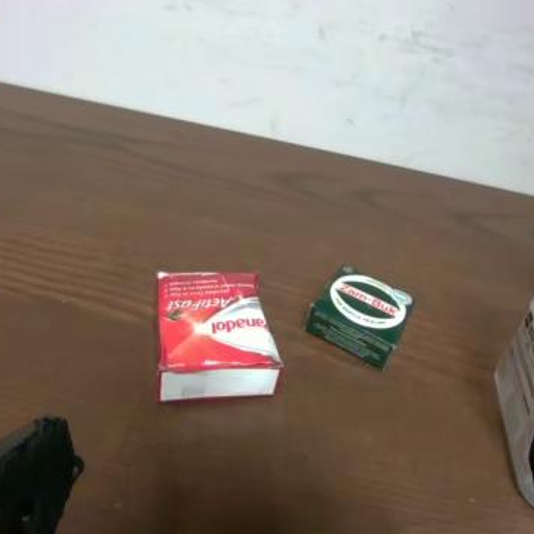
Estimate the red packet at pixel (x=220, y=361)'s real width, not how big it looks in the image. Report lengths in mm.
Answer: Around 63 mm.
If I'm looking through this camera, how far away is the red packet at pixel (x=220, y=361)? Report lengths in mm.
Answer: Around 267 mm.
